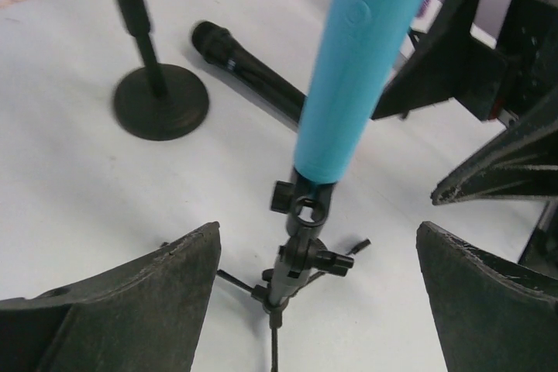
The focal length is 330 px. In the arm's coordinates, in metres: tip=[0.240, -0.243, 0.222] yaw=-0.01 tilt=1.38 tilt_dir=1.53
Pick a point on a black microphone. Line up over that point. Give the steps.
Black microphone: at (222, 52)
Spot straight below the gripper: (310, 244)
Error right in the picture: about -0.096 m
Error up in the picture: about 0.300 m
Picture right, in the arm's axes = (cos(yaw), sin(yaw)) = (cos(-0.01), sin(-0.01)) = (1.000, -0.010)
Picture up, in the arm's axes = (-sin(yaw), cos(yaw)) = (0.010, 1.000)
Move = error right * picture right + error up * picture up = -0.096 * (1.000, -0.010) + 0.300 * (0.010, 1.000) = (-0.093, 0.301) m
New position = tip + move = (0.240, -0.243) + (-0.093, 0.301) = (0.147, 0.058) m
Distance to move = sqrt((-0.093)^2 + 0.301^2) = 0.315 m
Lined up before the move (within 0.02 m)? 0.315 >= 0.02, so no
